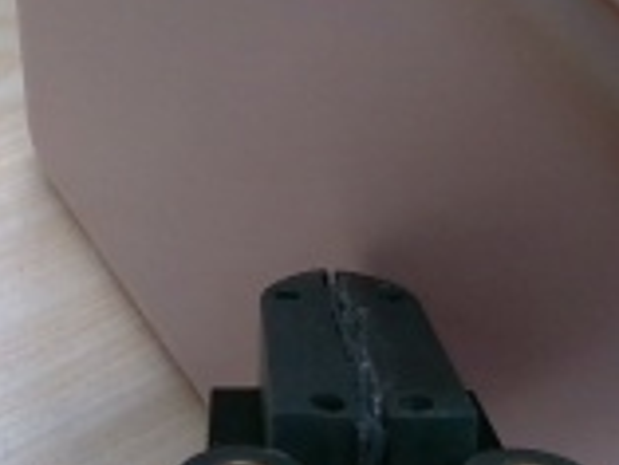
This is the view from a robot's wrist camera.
In the comparison between the surface at (593, 80) and the surface at (187, 88), the closer to the camera is the surface at (593, 80).
The picture puts the surface at (408, 49) at a depth of 8 cm.
The segment joining the surface at (187, 88) and the surface at (408, 49) has a length of 5 cm.
From where the picture was taken, the surface at (270, 41) is about 10 cm away.
